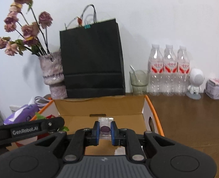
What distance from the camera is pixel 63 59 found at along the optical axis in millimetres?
444

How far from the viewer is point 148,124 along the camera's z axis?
0.942 ft

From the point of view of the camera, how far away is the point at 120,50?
407 millimetres

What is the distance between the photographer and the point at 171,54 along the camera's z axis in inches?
16.33

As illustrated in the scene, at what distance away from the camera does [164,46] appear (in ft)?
1.456

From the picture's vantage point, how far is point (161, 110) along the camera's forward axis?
379 mm

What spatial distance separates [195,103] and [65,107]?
1.693ft

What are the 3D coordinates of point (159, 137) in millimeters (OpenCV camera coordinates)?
(39, 37, 77)

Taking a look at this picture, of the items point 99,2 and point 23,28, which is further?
point 99,2

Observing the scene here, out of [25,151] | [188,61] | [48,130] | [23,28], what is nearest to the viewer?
[25,151]

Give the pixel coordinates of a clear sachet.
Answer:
(105, 129)

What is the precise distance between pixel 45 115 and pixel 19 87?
0.680 meters

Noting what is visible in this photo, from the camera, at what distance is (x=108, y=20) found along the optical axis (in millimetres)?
352

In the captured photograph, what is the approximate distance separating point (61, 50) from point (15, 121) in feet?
1.077

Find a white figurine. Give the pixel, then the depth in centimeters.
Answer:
[195, 84], 41.0 centimeters

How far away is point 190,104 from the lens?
38.4 centimetres

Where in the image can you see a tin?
[215,89]

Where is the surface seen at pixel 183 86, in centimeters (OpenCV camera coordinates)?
(33.6, -1.8, 44.5)

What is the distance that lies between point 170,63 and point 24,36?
1.956 ft

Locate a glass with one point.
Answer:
[138, 81]

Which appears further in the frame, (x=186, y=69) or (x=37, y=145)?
(x=186, y=69)
